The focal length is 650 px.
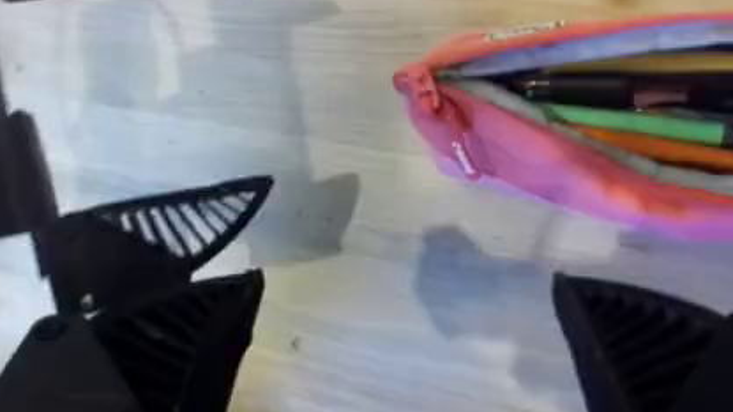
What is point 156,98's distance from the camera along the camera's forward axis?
44.7 cm

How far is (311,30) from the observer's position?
40.0cm

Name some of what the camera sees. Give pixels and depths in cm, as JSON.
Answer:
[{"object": "bag", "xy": [677, 122], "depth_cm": 28.6}]

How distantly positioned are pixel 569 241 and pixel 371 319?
0.419 feet

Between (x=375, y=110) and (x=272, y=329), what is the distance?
0.512ft

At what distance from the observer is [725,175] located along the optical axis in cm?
28.1

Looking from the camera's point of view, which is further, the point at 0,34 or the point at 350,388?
the point at 0,34

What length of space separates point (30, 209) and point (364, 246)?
0.613ft

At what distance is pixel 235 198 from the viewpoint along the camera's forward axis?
323 millimetres

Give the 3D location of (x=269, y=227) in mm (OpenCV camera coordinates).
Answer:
(-62, 14, 418)

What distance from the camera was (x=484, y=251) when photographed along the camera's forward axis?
0.365 m

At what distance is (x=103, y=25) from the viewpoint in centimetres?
46.1

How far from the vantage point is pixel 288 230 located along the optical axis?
1.356 ft

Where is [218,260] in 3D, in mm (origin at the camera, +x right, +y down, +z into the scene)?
(-98, 37, 434)

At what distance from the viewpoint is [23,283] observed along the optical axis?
0.502m

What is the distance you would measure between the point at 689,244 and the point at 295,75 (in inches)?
9.71

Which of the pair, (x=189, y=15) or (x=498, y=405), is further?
(x=189, y=15)

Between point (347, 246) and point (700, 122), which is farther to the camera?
point (347, 246)
